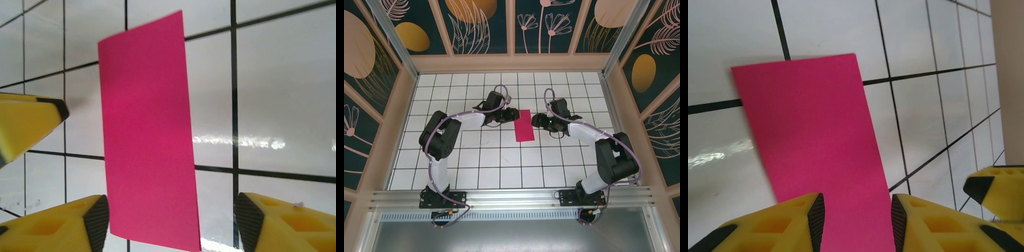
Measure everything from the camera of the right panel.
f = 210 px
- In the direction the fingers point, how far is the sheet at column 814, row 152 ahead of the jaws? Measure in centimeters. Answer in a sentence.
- The forward distance from the fingertips along the gripper's pointing direction to the sheet at column 814, row 152 is 4.8cm.
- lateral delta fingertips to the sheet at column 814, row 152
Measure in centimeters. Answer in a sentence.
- Laterally, the sheet at column 814, row 152 lies away from the gripper tips by 2.9cm left.
